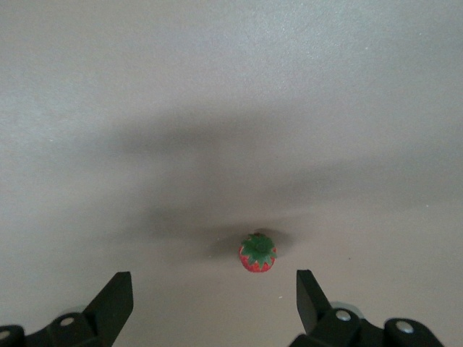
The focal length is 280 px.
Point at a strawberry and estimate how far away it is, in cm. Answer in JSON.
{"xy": [257, 249], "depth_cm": 24.5}
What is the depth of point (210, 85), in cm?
21.7
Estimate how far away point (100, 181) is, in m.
0.25
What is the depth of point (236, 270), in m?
0.27
